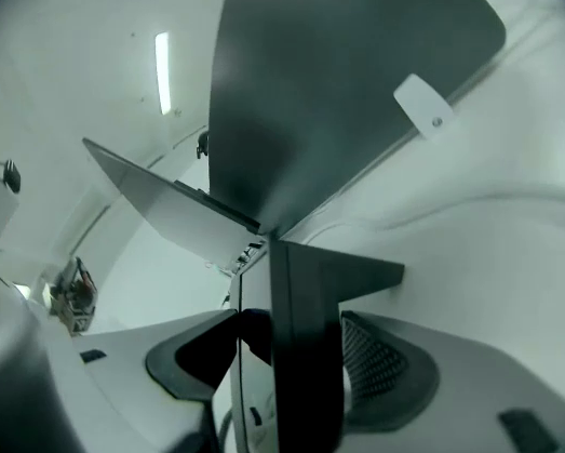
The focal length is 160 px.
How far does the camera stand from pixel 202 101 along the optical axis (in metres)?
2.99

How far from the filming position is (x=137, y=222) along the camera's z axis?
2.35 meters

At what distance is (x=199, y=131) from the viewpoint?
11.553ft

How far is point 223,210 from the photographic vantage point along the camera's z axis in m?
0.24

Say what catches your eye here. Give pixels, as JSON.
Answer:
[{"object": "telephone", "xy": [307, 318]}]

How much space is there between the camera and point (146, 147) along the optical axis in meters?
2.51

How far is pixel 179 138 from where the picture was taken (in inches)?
129.53

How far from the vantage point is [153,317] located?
5.425 ft
